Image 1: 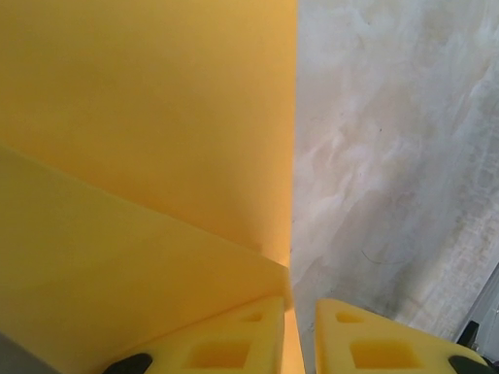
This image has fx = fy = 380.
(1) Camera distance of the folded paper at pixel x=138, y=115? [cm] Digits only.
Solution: 5.5
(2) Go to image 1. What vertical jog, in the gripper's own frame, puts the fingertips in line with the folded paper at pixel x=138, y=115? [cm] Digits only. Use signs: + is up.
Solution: 5.6
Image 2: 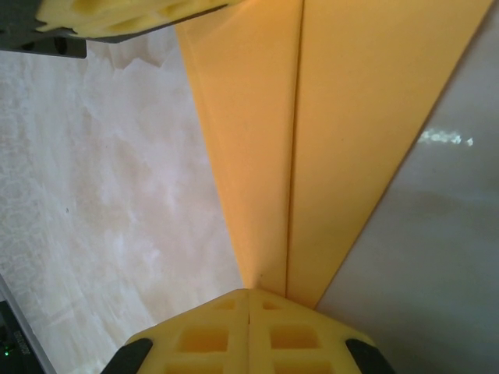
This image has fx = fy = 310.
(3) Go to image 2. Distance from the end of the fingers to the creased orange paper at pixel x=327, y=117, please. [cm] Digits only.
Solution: 6.0
